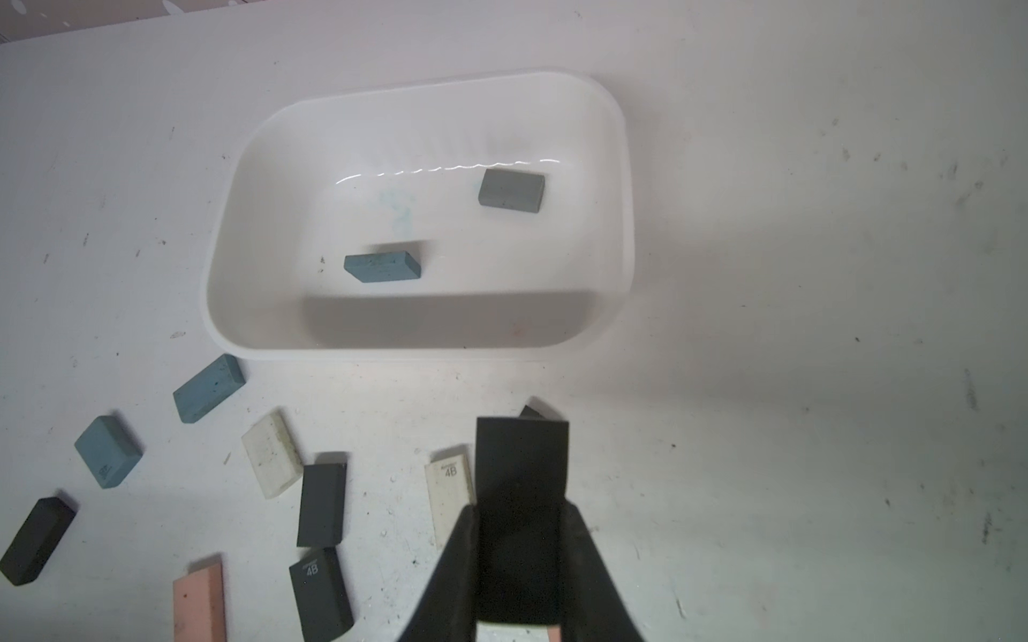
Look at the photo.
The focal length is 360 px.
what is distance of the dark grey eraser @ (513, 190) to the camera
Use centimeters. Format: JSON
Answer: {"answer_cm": 26.1}
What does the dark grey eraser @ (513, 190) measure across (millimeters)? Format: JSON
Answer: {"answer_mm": 28}
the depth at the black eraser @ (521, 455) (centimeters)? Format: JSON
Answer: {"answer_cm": 9.3}
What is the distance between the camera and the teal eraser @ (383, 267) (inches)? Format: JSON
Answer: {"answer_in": 9.6}
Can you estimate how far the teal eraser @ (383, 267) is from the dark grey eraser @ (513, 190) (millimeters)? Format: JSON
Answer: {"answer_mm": 105}
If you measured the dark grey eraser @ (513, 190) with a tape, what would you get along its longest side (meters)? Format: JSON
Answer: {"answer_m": 0.046}
